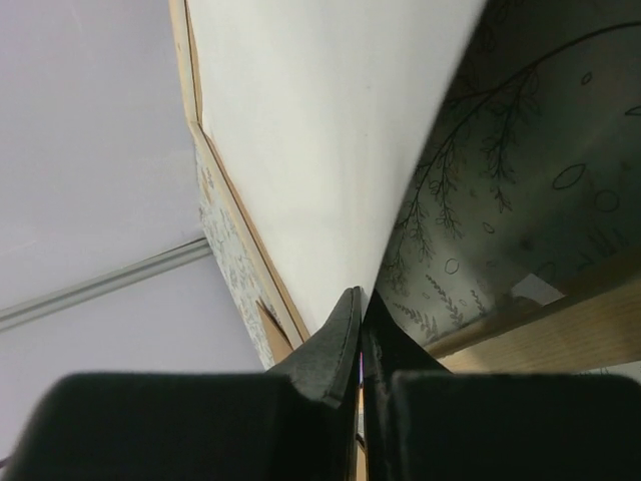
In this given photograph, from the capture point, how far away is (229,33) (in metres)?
0.291

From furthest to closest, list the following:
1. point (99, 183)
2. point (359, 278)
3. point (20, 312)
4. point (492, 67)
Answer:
point (20, 312)
point (99, 183)
point (359, 278)
point (492, 67)

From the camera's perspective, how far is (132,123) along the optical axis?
523 millimetres

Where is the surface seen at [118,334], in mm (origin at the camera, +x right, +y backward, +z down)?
(-375, -848, 176)

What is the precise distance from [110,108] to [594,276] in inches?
19.85

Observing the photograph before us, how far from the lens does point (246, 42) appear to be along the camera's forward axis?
0.892 ft

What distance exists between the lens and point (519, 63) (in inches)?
4.19

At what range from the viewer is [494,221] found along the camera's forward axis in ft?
0.442

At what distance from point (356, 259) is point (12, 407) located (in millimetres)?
802

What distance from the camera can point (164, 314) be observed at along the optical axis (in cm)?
87.8

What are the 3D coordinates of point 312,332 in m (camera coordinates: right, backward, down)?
(-0.005, -0.378, 0.080)

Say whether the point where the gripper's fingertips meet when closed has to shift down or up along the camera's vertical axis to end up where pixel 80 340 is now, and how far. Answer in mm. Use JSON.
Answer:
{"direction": "down", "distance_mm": 162}

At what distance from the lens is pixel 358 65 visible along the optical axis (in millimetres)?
174

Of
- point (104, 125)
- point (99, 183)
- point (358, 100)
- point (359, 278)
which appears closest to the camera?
point (358, 100)

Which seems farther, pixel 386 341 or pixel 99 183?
pixel 99 183

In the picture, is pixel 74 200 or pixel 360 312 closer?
pixel 360 312

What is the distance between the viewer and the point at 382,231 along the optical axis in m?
0.205

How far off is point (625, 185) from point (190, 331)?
86.9 centimetres

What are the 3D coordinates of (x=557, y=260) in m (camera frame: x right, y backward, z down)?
(0.067, -0.116, 0.006)

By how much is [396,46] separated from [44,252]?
703 millimetres

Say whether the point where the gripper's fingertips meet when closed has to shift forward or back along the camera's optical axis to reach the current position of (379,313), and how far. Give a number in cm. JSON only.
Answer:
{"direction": "back", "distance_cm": 3.3}

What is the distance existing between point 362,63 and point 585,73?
96 mm

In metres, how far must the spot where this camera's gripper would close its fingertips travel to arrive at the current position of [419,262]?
0.048

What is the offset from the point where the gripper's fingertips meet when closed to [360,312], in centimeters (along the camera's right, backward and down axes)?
(-0.4, 3.1, -0.1)

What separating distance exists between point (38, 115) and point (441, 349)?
0.461 meters

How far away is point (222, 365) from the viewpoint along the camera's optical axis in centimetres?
86.4

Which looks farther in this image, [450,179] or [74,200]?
[74,200]
